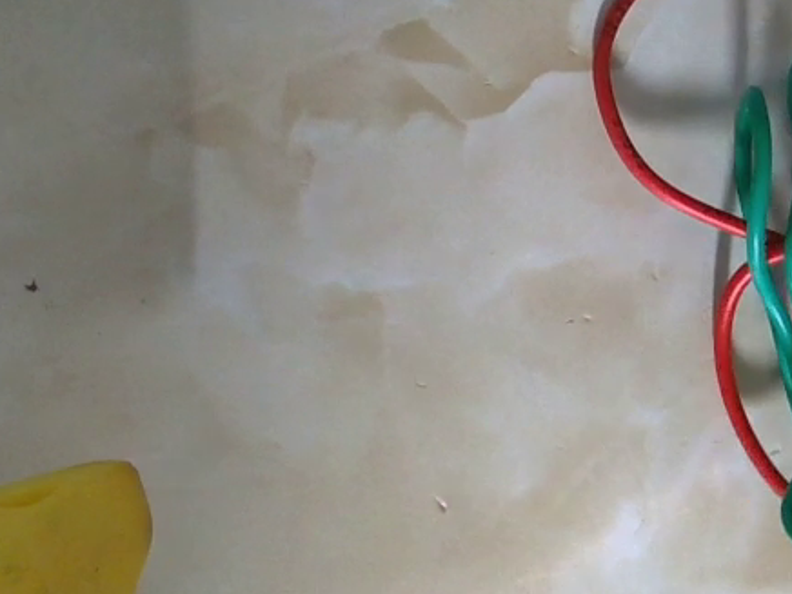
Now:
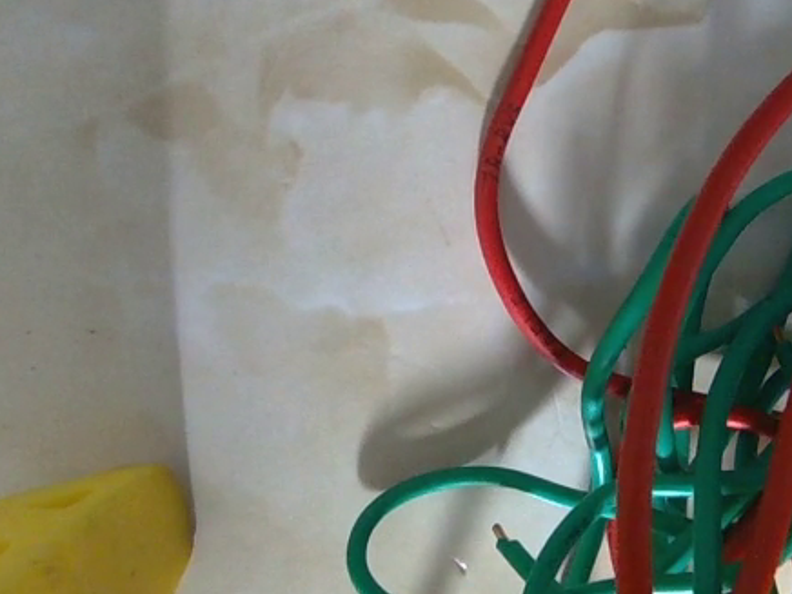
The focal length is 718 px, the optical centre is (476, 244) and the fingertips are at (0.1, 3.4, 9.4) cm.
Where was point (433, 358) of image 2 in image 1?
[420, 328]
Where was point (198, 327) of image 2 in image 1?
[228, 299]
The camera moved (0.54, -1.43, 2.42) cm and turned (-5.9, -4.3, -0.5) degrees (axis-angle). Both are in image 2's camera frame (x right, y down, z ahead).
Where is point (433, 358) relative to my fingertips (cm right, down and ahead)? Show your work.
In image 1: (420, 328)
Lens distortion: small
Without the rotation = (420, 328) rotated by (5.9, 4.3, 0.5) degrees = (474, 253)
Parallax in y = 253 − 358 = -105 px
Pixels from centre = 253 − 244 = 9 px
Depth = (focal length × move down − pixels from centre × move ahead) ÷ parallax = (718 × (-1.43) − 9 × 2.42) ÷ (-105) = (-1026.74 − 21.78) ÷ (-105) = -1048.52 ÷ (-105) = 10.0 cm
Right of the camera = (x − centre x) × depth ÷ focal length = (433 − 476) × 10.0 ÷ 718 = -0.6 cm
Down from the camera = (y − centre y) × depth ÷ focal length = (358 − 244) × 10.0 ÷ 718 = 1.6 cm
Offset = (right, down, depth) − fingertips = (-0.6, 1.6, 10.0) − (0.1, 3.4, 9.4) = (-0.7, -1.8, 0.6) cm
If I closed now, would that point be between the fingertips? maybe
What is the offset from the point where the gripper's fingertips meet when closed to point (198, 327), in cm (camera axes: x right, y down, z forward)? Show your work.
In image 1: (228, 299)
Lens distortion: small
Without the rotation = (228, 299) rotated by (5.9, 4.3, 0.5) degrees = (287, 223)
Parallax in y = 223 − 327 = -104 px
Pixels from centre = 223 − 244 = -21 px
Depth = (focal length × move down − pixels from centre × move ahead) ÷ parallax = (718 × (-1.43) − (-21) × 2.42) ÷ (-104) = (-1026.74 − (-50.82)) ÷ (-104) = -975.92 ÷ (-104) = 9.4 cm
Right of the camera = (x − centre x) × depth ÷ focal length = (198 − 476) × 9.4 ÷ 718 = -3.6 cm
Down from the camera = (y − centre y) × depth ÷ focal length = (327 − 244) × 9.4 ÷ 718 = 1.1 cm
Offset = (right, down, depth) − fingertips = (-3.6, 1.1, 9.4) − (0.1, 3.4, 9.4) = (-3.7, -2.3, 0.0) cm
If I closed now, would that point be between the fingertips? no
